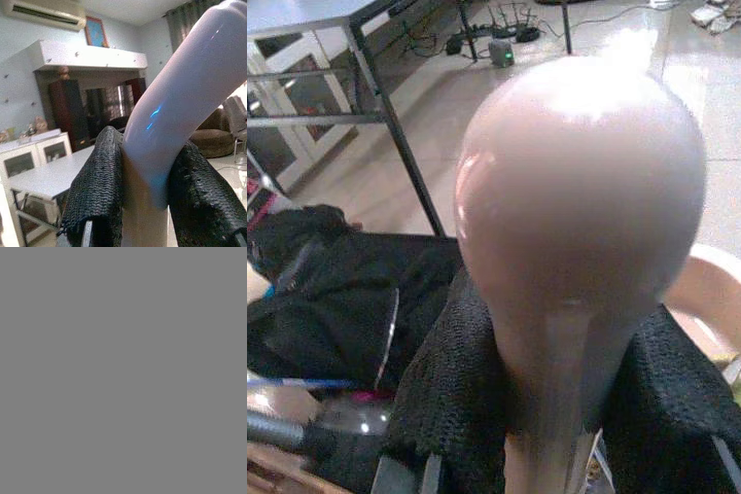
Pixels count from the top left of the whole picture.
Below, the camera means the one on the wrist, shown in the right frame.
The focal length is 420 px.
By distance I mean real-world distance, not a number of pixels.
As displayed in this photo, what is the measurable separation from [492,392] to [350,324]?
638mm

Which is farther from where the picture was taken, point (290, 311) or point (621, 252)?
point (290, 311)

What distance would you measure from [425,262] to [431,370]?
743mm

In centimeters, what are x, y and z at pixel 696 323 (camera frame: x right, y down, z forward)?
(26.4, 10.0, 54.2)

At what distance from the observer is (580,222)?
61 millimetres

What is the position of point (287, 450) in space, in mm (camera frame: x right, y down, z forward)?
(-254, 251, 530)

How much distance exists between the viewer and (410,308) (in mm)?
689

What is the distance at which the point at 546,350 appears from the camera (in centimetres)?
6.1

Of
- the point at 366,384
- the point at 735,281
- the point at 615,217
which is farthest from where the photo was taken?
the point at 366,384

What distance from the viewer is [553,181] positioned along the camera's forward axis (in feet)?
0.199

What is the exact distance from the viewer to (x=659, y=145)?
0.207ft

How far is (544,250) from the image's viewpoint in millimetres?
63

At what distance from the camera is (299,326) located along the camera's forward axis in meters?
0.655

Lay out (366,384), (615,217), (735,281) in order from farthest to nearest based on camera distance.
(366,384), (735,281), (615,217)

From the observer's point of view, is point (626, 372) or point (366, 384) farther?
point (366, 384)

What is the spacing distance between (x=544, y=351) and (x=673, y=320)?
0.031 m

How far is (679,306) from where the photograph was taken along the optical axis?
0.557m

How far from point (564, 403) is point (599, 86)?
0.159 feet

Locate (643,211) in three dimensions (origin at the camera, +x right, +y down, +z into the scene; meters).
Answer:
(0.022, -0.005, 0.062)

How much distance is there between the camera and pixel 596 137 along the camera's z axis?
6.1 cm

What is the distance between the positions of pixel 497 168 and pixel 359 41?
885 mm

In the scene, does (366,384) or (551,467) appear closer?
(551,467)

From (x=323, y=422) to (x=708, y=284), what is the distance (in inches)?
22.10
